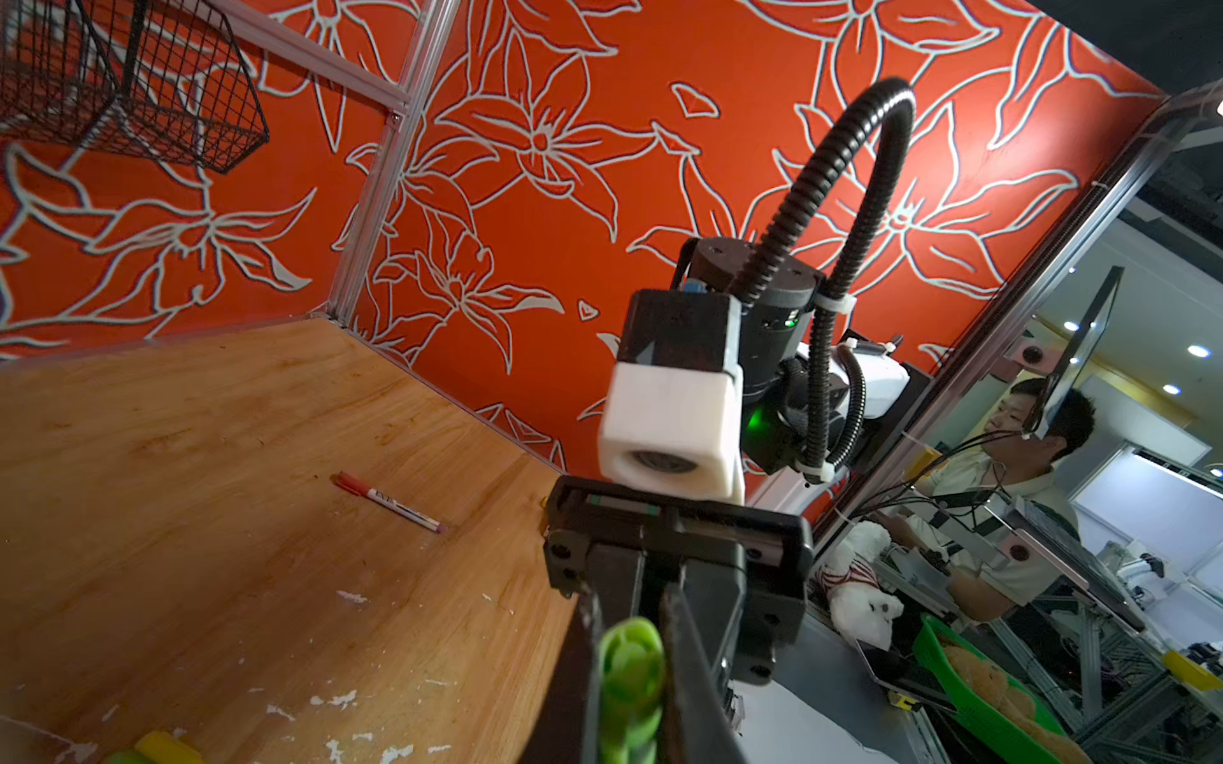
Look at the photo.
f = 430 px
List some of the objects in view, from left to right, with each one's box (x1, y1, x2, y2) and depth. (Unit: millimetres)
- white plush toy: [818, 521, 903, 650]; 814 mm
- green plastic basket: [913, 614, 1065, 764]; 973 mm
- brown plush toy: [944, 642, 1092, 764]; 1035 mm

